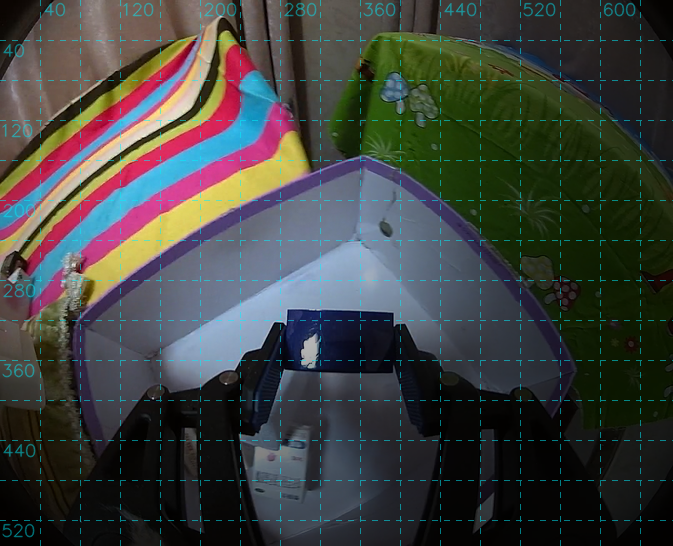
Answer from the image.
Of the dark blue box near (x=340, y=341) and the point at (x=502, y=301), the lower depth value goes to the dark blue box near (x=340, y=341).
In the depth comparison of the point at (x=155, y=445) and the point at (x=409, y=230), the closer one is the point at (x=155, y=445).
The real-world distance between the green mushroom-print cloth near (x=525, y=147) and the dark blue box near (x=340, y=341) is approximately 29 centimeters.
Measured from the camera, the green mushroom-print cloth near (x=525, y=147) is 22 centimeters away.
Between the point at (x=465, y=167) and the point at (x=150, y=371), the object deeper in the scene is the point at (x=465, y=167).
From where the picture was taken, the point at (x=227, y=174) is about 22 centimeters away.
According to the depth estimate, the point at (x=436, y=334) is 24 centimeters from the camera.
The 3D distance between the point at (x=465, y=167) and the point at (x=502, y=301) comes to 22 centimeters.
